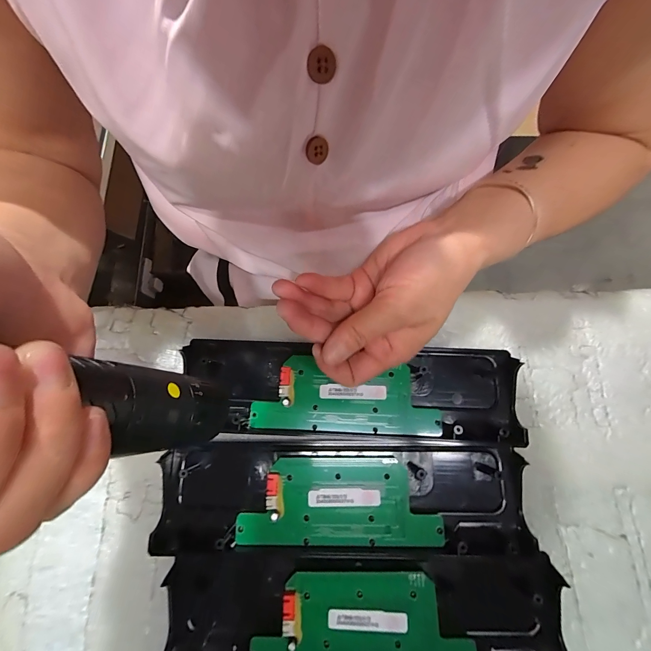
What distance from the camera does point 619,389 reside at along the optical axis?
0.235 metres

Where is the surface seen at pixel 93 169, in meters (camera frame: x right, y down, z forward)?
(-0.184, -0.123, 0.247)

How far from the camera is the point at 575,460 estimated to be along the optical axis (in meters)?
0.224

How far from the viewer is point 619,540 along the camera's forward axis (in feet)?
0.701

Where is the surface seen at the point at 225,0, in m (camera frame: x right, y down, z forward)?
(-0.035, -0.113, 0.109)

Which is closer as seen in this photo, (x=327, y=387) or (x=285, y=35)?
(x=285, y=35)

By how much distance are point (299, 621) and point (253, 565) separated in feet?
0.141

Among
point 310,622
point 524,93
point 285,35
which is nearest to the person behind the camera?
point 285,35

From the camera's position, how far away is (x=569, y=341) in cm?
24.5

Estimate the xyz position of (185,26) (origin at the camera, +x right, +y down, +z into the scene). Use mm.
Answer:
(-49, -104, 109)

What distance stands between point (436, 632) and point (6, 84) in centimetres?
40.2

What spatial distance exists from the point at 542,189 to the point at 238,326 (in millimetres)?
248

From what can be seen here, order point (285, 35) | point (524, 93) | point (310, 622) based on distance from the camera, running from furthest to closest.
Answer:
point (310, 622)
point (524, 93)
point (285, 35)

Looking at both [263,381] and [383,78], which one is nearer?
[383,78]

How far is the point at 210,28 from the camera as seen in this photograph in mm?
111

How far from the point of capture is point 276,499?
213mm

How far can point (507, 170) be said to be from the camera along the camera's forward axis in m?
0.235

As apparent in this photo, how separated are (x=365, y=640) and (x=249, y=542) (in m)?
0.093

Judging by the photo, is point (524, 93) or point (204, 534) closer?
point (524, 93)

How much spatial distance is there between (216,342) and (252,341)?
2.9 cm

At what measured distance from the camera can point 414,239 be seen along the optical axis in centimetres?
19.8

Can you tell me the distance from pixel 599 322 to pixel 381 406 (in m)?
0.187

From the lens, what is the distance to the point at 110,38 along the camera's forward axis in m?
0.118
